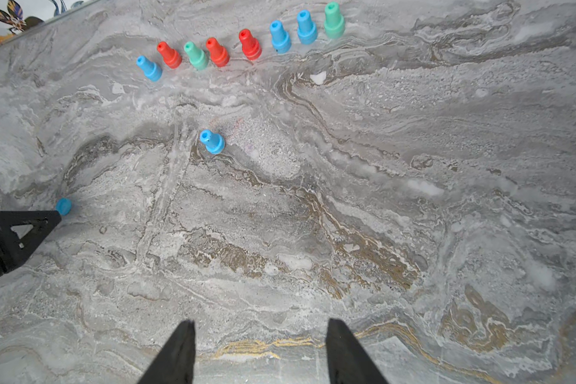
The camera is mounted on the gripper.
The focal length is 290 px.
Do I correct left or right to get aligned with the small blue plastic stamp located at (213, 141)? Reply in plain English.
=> The small blue plastic stamp located at (213, 141)? left.
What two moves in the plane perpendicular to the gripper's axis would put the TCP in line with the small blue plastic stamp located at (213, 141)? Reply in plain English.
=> Go 6.7 cm to the left and 4.7 cm down.
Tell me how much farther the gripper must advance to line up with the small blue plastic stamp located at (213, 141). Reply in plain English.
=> 29.1 cm from the fingertips.
